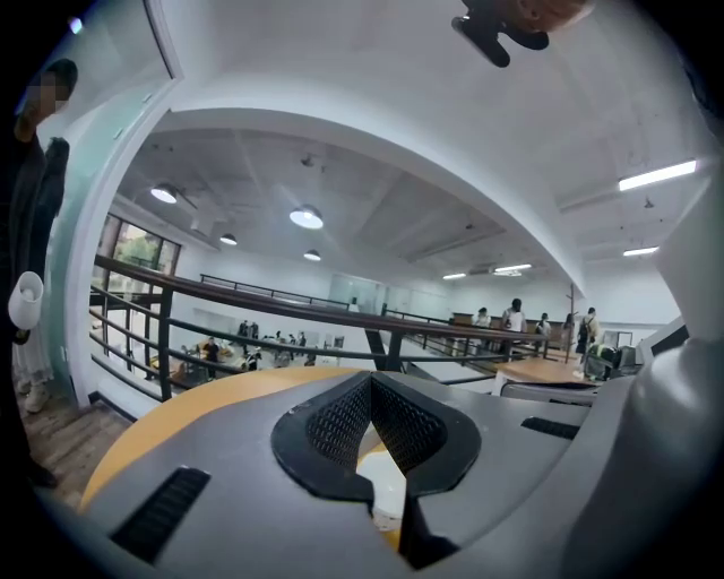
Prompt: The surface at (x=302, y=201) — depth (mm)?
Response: about 3883 millimeters

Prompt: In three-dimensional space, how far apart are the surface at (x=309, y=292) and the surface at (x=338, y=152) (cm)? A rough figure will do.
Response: about 421 centimeters

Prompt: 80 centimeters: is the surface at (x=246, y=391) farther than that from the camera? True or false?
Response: false

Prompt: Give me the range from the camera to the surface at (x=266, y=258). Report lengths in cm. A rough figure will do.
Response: about 515 centimeters

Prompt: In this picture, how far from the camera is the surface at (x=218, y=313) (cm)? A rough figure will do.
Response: about 484 centimeters

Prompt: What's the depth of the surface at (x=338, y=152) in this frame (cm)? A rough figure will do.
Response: about 238 centimeters

